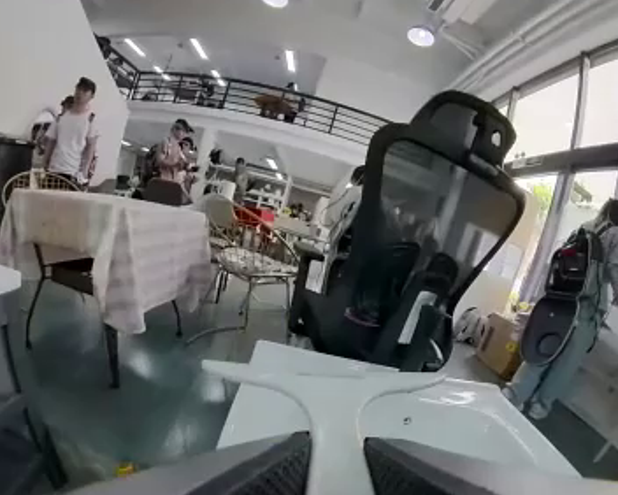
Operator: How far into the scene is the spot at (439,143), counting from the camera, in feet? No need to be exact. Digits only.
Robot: 2
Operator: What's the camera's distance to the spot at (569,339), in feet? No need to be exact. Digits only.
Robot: 3
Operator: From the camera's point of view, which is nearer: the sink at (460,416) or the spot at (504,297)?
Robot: sink at (460,416)
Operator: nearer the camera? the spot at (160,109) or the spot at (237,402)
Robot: spot at (237,402)
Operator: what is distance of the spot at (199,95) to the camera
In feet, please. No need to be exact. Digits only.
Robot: 20
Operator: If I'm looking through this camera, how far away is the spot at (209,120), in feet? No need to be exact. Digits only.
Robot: 20
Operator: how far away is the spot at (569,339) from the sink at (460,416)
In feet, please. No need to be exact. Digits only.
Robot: 4
